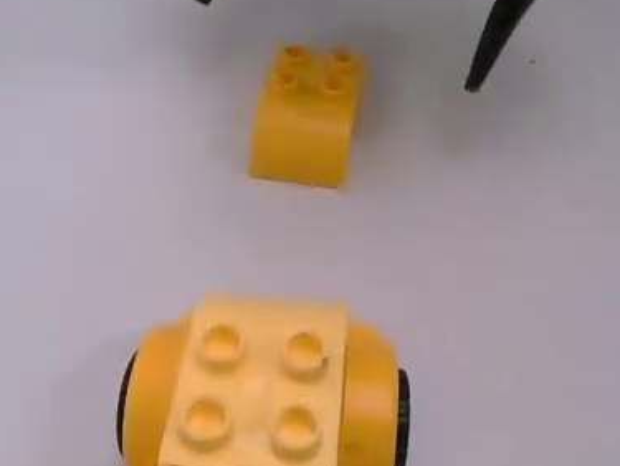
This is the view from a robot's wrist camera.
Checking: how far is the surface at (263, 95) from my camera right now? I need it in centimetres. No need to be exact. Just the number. 21
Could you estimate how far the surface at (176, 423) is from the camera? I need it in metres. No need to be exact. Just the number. 0.12
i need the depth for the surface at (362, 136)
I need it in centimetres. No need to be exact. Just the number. 23
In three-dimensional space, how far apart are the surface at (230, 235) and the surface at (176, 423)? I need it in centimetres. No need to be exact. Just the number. 9
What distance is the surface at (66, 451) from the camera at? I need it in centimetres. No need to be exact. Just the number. 15
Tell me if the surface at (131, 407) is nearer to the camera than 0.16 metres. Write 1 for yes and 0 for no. 1
